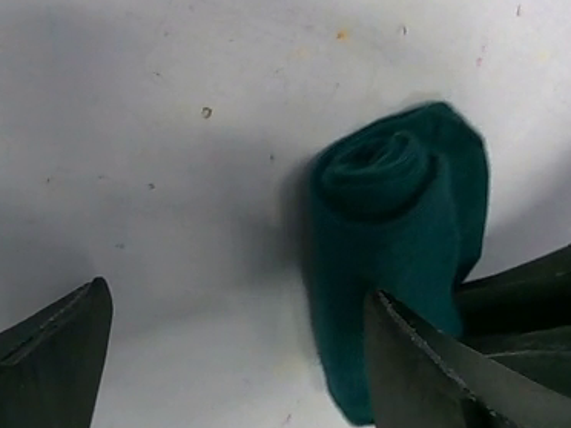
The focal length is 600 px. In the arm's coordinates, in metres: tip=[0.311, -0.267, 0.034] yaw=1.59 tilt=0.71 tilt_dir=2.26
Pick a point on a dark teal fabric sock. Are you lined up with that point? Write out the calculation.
Dark teal fabric sock: pixel (399, 192)
Going straight down, the gripper lands at: (192, 261)
Offset right in the picture ≈ 0.049 m
Offset up in the picture ≈ 0.019 m
Picture right, in the arm's axes = (cos(yaw), sin(yaw)) = (cos(1.59), sin(1.59)) = (-0.019, 1.000)
Picture up, in the arm's axes = (-sin(yaw), cos(yaw)) = (-1.000, -0.019)
Move = offset right × picture right + offset up × picture up = 0.049 × (-0.019, 1.000) + 0.019 × (-1.000, -0.019) = (-0.020, 0.049) m
New position = tip + move = (0.311, -0.267) + (-0.020, 0.049) = (0.291, -0.218) m
Distance to move = √((-0.020)² + 0.049²) = 0.053 m
Lined up (within 0.02 m)? 0.053 ≥ 0.02, so no
